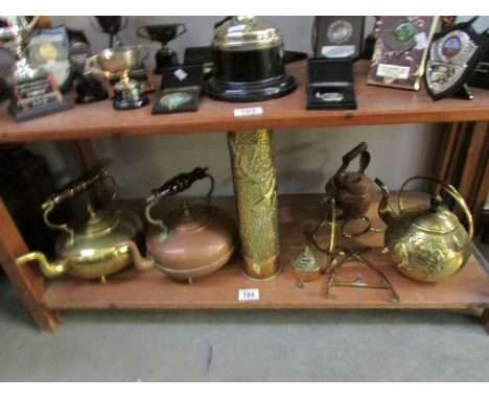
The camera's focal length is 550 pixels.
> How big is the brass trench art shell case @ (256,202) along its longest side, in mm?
304 millimeters
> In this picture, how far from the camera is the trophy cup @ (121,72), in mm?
1066 millimeters
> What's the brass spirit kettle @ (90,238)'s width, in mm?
285 millimeters
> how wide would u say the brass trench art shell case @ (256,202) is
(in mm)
81 millimeters
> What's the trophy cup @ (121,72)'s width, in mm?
126 millimeters
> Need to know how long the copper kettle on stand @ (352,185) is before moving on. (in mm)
178 millimeters
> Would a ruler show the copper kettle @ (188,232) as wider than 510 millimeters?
nope
